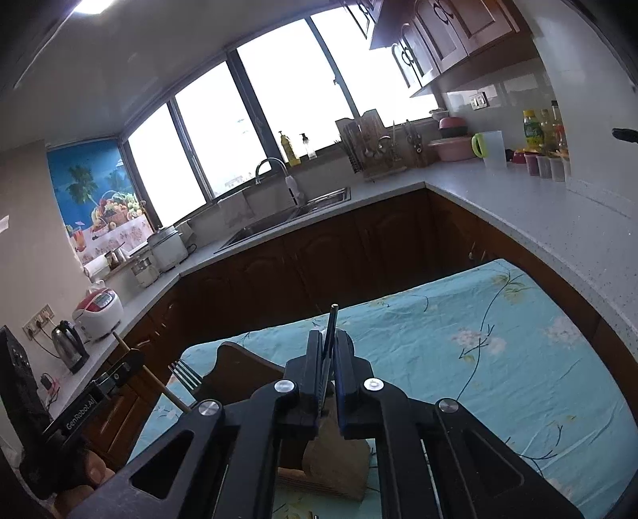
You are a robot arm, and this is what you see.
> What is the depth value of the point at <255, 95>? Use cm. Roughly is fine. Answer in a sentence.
The distance from the camera to the point at <255, 95> is 142 centimetres.
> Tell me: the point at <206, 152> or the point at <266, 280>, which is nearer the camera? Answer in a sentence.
Of the two, the point at <206, 152> and the point at <266, 280>, the one nearest the camera is the point at <266, 280>.
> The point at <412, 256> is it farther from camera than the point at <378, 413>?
Yes
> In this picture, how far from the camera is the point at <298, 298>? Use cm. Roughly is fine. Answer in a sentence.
From the viewpoint of this photo, the point at <298, 298> is 130 centimetres away.
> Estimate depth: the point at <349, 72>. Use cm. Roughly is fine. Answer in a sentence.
Along the camera's viewing axis, the point at <349, 72> is 129 centimetres out.
